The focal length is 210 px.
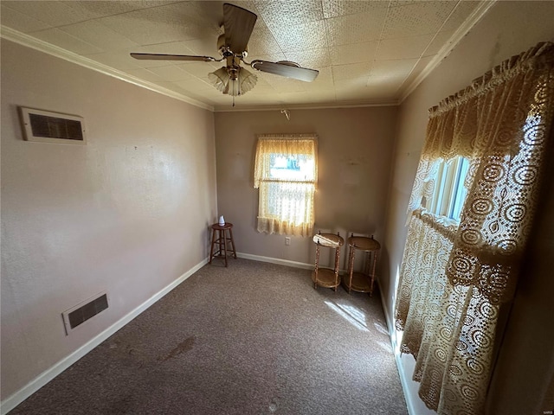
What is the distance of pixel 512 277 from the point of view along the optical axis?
0.72 m

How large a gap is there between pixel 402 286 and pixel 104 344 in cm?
258

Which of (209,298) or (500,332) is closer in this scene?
(500,332)

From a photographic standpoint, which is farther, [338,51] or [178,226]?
[178,226]

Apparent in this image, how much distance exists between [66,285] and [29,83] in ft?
4.75

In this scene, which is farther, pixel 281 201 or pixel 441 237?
pixel 281 201

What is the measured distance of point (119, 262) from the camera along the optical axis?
6.85 ft

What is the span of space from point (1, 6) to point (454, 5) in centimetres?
223

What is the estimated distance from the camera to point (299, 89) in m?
2.25

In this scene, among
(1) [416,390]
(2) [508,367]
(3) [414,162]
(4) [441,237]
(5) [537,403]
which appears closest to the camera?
(5) [537,403]

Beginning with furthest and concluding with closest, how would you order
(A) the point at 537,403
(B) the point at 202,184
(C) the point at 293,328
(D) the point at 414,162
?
(B) the point at 202,184, (C) the point at 293,328, (D) the point at 414,162, (A) the point at 537,403

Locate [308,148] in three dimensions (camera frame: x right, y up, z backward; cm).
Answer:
(44, 82, -296)

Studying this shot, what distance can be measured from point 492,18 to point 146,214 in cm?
291

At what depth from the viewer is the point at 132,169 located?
7.01 ft

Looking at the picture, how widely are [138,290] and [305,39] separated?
273 cm

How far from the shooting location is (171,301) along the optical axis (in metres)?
2.55

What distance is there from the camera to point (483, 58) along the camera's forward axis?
1.00 meters

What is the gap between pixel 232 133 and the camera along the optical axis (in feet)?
10.7

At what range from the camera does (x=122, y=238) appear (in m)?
2.09

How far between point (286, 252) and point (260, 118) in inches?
81.6

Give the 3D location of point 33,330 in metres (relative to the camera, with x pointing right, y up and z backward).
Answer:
(-1.72, -0.87, -1.51)

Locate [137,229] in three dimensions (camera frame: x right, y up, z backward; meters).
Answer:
(-1.46, -0.23, -2.24)

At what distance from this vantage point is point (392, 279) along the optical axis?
224 cm
